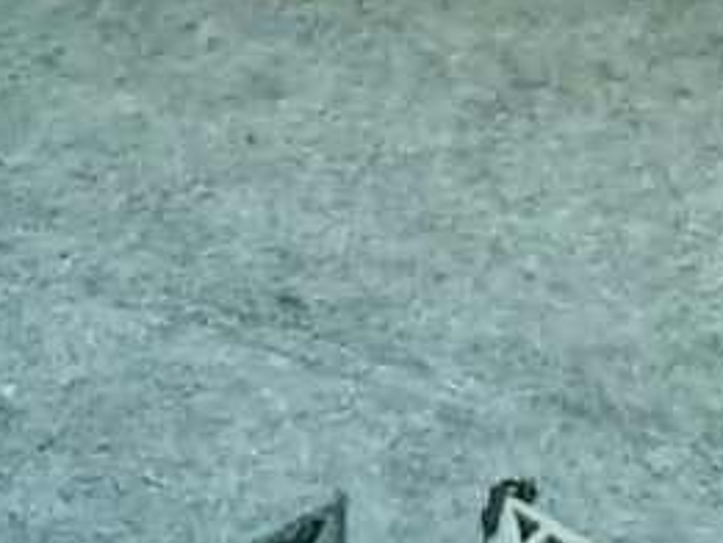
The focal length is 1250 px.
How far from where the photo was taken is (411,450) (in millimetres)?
231

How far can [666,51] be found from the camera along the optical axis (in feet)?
0.948

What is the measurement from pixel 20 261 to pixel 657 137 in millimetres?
141

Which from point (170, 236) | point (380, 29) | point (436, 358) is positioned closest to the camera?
point (436, 358)

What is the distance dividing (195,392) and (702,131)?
0.123 m

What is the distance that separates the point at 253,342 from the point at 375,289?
2.7 centimetres

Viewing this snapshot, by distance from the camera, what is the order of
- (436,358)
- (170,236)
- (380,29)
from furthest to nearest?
(380,29) → (170,236) → (436,358)

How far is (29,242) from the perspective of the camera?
27.5cm

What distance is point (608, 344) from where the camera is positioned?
240 mm

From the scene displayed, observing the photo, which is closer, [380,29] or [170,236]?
[170,236]

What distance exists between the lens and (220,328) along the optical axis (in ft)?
0.834

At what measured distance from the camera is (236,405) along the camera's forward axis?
24.2 cm

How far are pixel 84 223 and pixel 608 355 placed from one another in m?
0.118

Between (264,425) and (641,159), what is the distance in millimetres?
100

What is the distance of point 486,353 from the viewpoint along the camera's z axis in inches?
9.54

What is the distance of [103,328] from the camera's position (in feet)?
0.846

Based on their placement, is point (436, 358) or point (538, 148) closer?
point (436, 358)

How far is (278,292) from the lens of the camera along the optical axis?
25.8 centimetres

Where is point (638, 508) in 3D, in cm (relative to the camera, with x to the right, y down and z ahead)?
(4.9, 4.2, 21.7)

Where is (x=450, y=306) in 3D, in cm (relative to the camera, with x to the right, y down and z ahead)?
(1.8, 0.7, 25.1)

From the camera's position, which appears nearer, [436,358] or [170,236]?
[436,358]

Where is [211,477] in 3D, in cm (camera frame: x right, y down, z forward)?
(-2.8, 3.9, 23.2)

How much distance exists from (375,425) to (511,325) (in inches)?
1.35
